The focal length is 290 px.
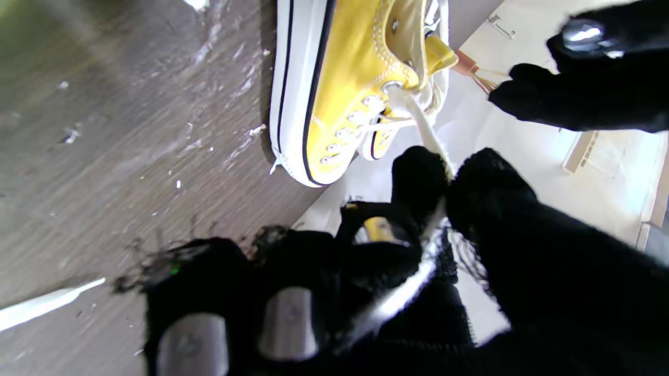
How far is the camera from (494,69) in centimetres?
63.7

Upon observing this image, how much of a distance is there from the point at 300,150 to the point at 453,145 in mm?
468

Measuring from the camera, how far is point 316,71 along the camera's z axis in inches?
6.28

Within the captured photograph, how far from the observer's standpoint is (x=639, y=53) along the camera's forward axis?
0.149m

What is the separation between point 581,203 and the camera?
584mm

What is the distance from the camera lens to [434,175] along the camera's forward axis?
0.094m

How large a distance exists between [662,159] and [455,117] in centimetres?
50.5

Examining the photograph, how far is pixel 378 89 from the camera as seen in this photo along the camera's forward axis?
167 millimetres

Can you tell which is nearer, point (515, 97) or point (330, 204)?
point (515, 97)

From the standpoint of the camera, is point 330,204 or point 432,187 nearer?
point 432,187

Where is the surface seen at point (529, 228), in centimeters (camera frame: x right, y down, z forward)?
(4.4, 0.8, 6.4)

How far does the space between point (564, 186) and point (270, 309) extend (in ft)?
2.389

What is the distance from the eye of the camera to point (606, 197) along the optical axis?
1.939 feet

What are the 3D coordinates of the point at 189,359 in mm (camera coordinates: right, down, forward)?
(-29, 34, 57)

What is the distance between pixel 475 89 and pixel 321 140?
55.7cm

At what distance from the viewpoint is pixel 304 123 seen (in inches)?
7.45

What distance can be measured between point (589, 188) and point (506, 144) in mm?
198

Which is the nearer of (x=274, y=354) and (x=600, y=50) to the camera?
(x=274, y=354)

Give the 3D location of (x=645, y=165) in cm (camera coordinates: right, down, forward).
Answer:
(70.2, -6.1, 62.6)

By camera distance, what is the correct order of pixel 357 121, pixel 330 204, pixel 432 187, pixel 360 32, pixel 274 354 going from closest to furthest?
pixel 274 354
pixel 432 187
pixel 360 32
pixel 357 121
pixel 330 204

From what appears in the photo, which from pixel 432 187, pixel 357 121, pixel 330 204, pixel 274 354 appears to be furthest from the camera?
pixel 330 204

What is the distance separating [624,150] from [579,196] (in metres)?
0.182

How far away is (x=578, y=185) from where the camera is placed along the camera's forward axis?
0.595 metres
